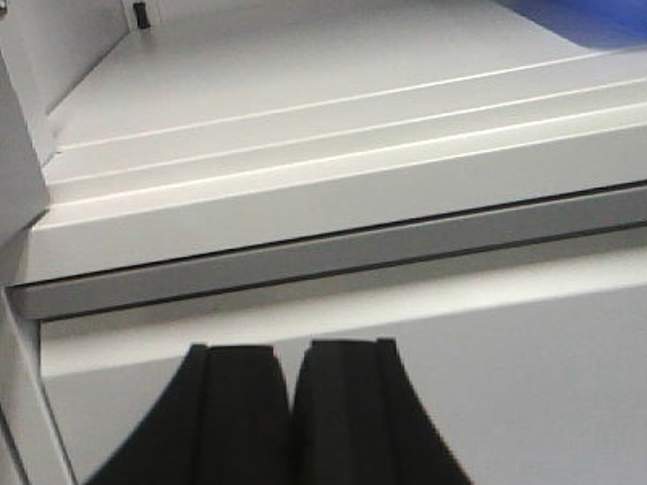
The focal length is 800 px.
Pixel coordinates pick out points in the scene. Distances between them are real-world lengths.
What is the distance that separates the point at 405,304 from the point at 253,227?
2.89 inches

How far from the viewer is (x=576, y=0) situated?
1.431ft

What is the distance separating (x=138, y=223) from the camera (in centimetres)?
31.8

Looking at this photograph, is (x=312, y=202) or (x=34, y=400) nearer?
(x=312, y=202)

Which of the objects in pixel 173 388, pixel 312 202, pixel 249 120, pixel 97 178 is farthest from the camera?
pixel 249 120

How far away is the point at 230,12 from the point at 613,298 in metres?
0.479

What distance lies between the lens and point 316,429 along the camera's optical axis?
93 mm

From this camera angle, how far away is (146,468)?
0.272ft

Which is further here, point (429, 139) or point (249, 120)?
point (249, 120)

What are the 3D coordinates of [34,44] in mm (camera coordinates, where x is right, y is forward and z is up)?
(-167, 452, 115)

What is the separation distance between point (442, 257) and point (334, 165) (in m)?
0.061

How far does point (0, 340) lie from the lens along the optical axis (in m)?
0.338

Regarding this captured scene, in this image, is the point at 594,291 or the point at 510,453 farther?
the point at 510,453

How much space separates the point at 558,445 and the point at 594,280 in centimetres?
7.9

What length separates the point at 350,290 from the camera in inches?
13.56

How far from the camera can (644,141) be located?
311 mm

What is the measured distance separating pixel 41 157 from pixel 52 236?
6.0 cm

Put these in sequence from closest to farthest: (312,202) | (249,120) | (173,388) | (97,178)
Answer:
1. (173,388)
2. (312,202)
3. (97,178)
4. (249,120)

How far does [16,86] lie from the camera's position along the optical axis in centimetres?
34.4

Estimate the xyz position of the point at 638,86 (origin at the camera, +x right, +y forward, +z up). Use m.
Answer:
(0.128, 0.329, 0.064)

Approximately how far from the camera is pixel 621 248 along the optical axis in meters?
0.337

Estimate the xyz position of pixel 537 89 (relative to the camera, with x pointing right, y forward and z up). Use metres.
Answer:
(0.093, 0.347, 0.066)

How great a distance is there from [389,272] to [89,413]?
14.6 cm
